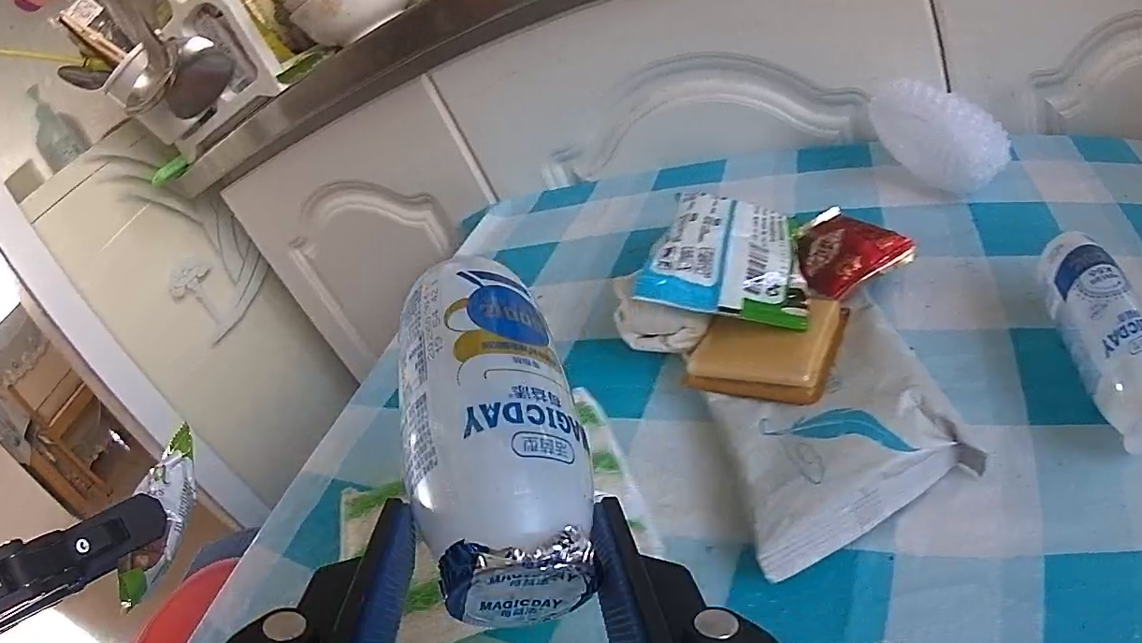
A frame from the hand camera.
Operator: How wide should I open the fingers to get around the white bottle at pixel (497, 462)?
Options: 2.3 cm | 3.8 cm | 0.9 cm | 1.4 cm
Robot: 3.8 cm
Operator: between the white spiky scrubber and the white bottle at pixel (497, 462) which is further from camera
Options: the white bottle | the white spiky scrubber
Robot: the white spiky scrubber
